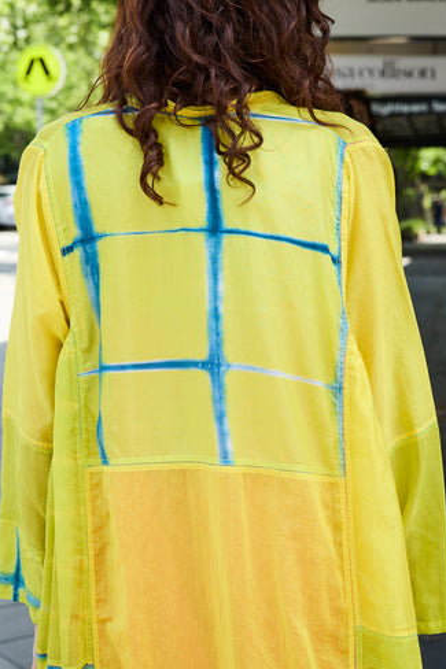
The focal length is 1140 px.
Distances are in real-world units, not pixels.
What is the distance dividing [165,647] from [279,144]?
2.52ft

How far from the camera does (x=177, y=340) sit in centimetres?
166

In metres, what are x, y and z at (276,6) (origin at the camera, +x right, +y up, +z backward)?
(0.08, 0.48, -1.66)

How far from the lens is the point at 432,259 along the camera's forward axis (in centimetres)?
2876

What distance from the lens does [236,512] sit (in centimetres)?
166

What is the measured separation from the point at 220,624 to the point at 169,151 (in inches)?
27.6

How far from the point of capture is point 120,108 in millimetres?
1665

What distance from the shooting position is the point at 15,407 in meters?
1.80

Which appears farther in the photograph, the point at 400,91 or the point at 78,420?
the point at 400,91

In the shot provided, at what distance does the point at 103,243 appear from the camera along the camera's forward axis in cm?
167

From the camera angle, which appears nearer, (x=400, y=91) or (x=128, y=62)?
(x=128, y=62)

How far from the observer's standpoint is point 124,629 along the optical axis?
66.6 inches

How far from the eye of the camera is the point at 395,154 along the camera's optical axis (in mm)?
30943

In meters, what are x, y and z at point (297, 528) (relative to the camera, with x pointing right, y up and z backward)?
(0.11, -0.28, -1.66)

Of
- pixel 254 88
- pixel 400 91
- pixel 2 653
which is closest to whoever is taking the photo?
pixel 254 88

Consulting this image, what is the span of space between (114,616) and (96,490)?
19cm

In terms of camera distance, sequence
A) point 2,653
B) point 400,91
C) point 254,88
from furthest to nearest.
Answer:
1. point 400,91
2. point 2,653
3. point 254,88

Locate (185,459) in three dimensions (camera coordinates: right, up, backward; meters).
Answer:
(-0.05, -0.19, -1.67)

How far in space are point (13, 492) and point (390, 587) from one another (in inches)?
24.7

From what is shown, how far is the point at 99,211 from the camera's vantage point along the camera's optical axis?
65.6 inches

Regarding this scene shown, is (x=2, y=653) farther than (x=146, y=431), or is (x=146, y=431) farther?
(x=2, y=653)

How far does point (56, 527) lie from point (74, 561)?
0.19 ft

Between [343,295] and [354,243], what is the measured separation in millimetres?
81
